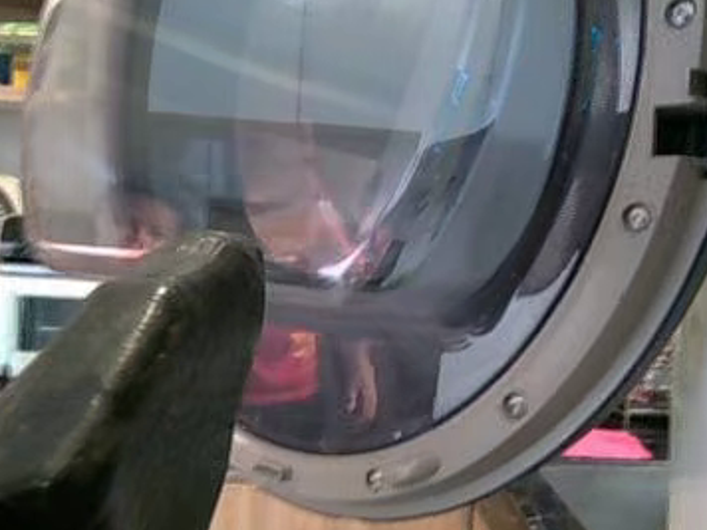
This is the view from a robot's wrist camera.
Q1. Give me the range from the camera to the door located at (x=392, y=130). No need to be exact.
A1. About 36 cm.

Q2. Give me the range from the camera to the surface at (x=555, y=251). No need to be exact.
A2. About 32 cm.

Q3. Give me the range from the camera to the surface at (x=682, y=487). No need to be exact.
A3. About 34 cm.

